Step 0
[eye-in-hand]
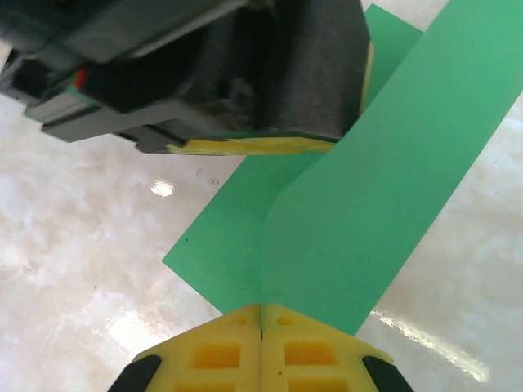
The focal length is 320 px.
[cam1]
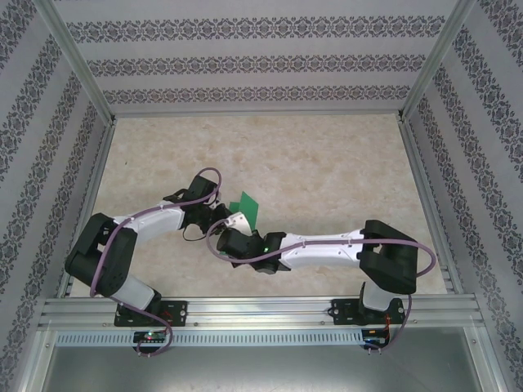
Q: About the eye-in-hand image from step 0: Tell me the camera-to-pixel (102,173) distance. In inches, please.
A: 6.9
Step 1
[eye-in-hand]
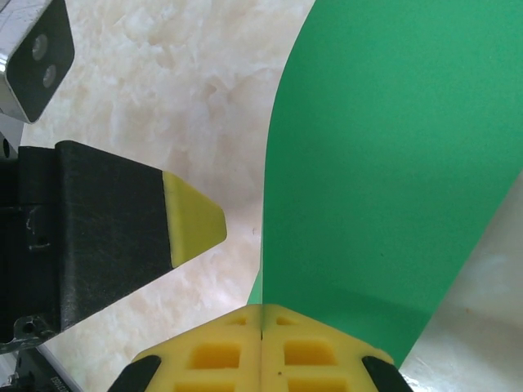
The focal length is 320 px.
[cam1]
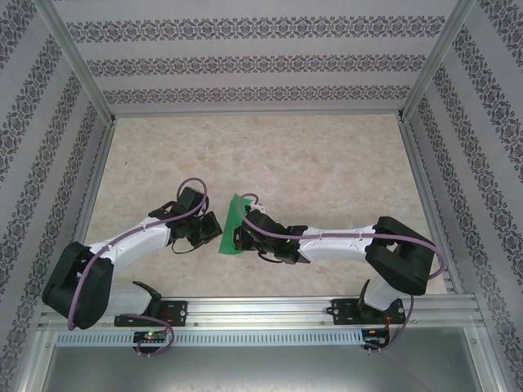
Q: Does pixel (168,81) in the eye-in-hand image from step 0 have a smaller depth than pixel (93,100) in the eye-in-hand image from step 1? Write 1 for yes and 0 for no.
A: 1
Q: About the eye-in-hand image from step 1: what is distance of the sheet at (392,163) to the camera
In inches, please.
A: 5.4
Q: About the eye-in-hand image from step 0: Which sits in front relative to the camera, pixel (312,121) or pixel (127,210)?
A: pixel (312,121)
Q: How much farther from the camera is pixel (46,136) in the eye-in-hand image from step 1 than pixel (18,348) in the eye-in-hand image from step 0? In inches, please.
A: 8.5
